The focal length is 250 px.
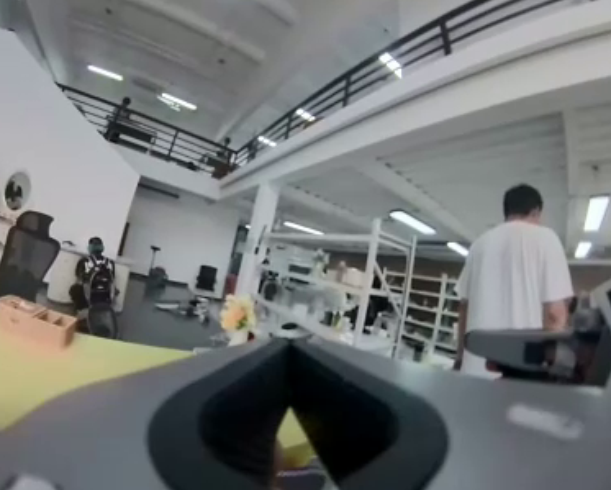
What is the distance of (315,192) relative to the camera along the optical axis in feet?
15.255

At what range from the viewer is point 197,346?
2.826m

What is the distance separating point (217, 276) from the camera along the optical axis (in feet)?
22.204

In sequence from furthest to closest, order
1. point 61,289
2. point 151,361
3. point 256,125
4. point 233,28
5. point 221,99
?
point 256,125, point 221,99, point 233,28, point 61,289, point 151,361

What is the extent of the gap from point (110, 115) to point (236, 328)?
6199mm

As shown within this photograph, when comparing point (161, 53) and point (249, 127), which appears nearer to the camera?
point (161, 53)

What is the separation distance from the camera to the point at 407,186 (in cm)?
320.7

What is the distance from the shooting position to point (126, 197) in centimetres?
316.5

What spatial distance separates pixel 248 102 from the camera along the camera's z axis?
5955 millimetres

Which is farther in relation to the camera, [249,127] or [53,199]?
[249,127]

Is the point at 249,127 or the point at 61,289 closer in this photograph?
the point at 61,289

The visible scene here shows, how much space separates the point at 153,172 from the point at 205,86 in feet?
13.200

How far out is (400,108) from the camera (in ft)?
5.932

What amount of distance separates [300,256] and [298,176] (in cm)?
108.6

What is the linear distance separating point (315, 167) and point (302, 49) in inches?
132.29

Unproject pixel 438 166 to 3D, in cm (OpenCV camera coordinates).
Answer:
(161.0, -91.3, 271.0)

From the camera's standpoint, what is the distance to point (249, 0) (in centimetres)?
379.6

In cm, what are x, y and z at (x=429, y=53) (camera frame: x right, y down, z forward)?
(125.2, -180.8, 185.7)

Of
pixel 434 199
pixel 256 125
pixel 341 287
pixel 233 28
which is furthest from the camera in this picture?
pixel 256 125

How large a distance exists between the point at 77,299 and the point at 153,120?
4.212 metres

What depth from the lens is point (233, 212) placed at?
22.693ft

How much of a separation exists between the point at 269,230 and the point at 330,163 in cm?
148.1

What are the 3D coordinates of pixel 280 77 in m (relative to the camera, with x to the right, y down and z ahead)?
(-0.488, -3.657, 4.659)
